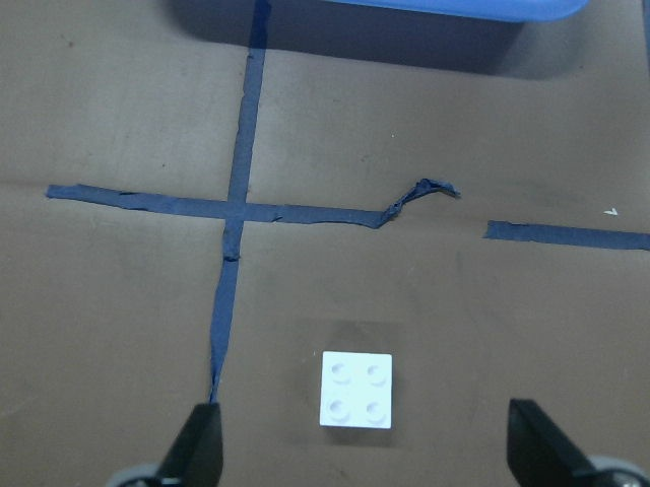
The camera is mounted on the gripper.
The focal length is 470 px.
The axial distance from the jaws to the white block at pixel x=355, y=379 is 5.4 cm.
